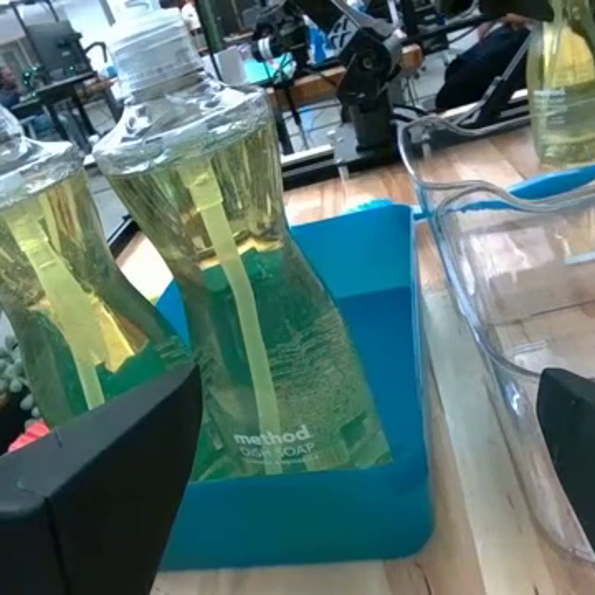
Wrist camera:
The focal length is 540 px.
Query: The tray near 399,471, left of the hand or right of it?
Result: right
Query: How far to go forward till I'm level with the tray near 399,471 (inches)?
Result: 3.2 in
Query: Tell me the up/down offset of the tray near 399,471 relative to the end effector's line of sight in the wrist image. (Unit: inches)
Result: 3.2 in down
